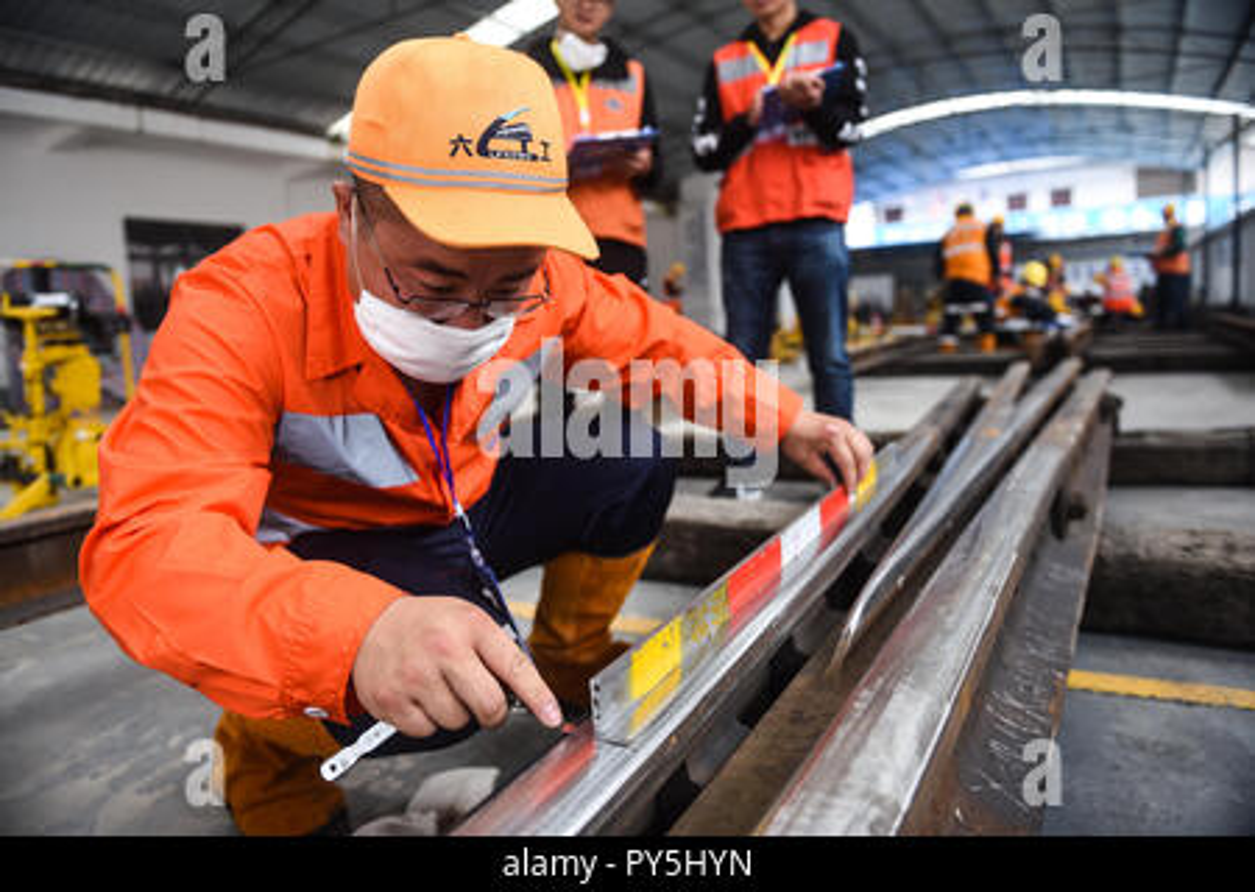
The real-world distance between the orange cap near (x=467, y=146) and point (x=297, y=614) is approximately 38.8 cm.
The eyeglasses appears at a camera distance of 83.5 cm.
The straight-line distance between the eyeglasses near (x=453, y=305) and the white face mask near (x=425, y=338) is 5.0 cm.
Seen from the camera, the orange cap near (x=467, y=146) lies at a depth of 77.5 cm.
The estimated depth of point (x=405, y=444) from the camera is 97.5 cm.
Of the white face mask near (x=425, y=338) and the lanyard near (x=467, y=522), the one farther from the camera is the lanyard.
From the viewpoint of this photo, point (x=297, y=614) is 69.5 cm away.
Looking through the camera, point (x=146, y=505) is about 73.2 cm away.
